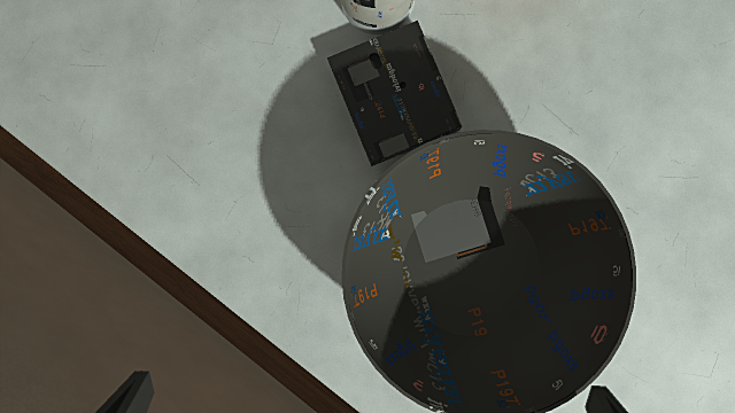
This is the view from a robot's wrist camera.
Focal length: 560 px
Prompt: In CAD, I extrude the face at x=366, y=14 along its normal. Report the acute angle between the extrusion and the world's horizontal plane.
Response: 0 degrees

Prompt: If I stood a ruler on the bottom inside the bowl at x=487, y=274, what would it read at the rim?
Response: 6.9 centimetres

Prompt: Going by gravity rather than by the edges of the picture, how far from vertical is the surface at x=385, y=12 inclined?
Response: 0 degrees

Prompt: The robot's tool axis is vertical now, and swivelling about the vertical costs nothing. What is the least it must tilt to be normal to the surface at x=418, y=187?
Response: 55 degrees

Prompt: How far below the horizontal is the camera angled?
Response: 87 degrees

